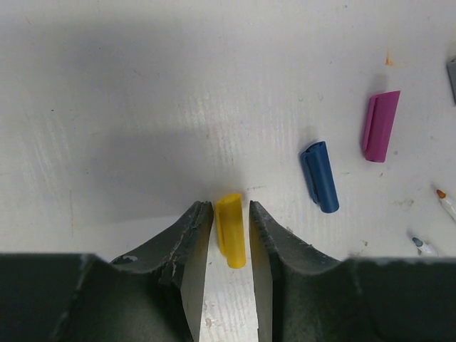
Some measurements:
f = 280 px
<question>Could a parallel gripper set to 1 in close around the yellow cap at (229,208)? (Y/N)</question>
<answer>Y</answer>
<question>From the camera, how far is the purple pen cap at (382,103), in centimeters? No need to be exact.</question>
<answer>Its depth is about 16 cm.</answer>
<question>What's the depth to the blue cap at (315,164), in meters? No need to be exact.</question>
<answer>0.15 m from the camera.</answer>
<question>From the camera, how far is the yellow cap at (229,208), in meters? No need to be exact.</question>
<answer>Estimated at 0.15 m.</answer>
